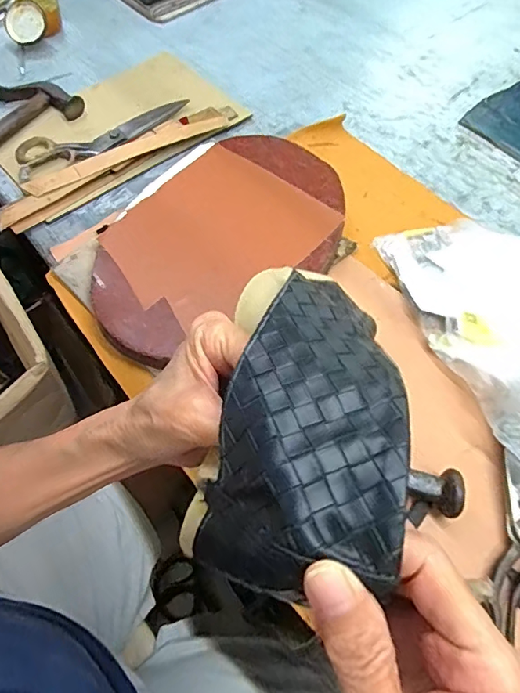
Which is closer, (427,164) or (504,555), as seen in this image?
(504,555)

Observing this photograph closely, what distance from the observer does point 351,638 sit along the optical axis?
165 millimetres

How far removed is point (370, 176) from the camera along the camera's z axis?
55.3 cm

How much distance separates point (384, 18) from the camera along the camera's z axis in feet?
2.365

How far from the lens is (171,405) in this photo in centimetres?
22.0

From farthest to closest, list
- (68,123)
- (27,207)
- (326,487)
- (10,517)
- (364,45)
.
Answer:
(364,45) > (68,123) > (27,207) > (10,517) > (326,487)

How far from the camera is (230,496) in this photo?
0.192 metres

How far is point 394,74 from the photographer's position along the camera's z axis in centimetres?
65.6

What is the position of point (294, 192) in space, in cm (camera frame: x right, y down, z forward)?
(3.4, -16.6, 48.8)

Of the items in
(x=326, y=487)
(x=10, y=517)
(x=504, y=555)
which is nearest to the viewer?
(x=326, y=487)

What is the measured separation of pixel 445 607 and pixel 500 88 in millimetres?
719

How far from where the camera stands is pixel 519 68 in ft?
2.254

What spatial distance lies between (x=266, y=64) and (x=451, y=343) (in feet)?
1.546

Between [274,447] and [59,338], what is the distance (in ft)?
2.869

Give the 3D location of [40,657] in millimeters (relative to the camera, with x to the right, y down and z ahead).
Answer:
(-154, 209, 337)

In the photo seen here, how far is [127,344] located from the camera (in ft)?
1.282

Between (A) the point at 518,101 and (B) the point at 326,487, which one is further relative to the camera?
(A) the point at 518,101

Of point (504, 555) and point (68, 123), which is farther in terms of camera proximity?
point (68, 123)

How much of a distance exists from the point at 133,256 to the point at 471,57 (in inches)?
24.03

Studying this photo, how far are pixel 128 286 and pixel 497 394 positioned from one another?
320mm

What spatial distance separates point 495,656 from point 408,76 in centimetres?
69.8

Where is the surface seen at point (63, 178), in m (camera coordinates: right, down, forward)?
(-0.219, -0.186, 0.471)

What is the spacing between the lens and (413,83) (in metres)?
0.651
